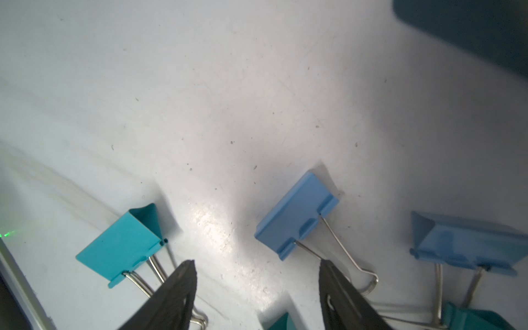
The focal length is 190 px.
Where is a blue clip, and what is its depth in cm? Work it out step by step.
Pixel: (131, 241)
Edges: (110, 226), (141, 263)
Apparent size = √((141 − 110)² + (263 − 226)²) = 48 px
Physical size ≈ 3.1 cm
Distance from the camera = focal length × physical size ÷ apparent size = 190 × 3.1 ÷ 48 = 12.3 cm
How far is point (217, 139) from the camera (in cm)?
13.2
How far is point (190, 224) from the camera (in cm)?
13.5
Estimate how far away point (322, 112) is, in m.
0.124
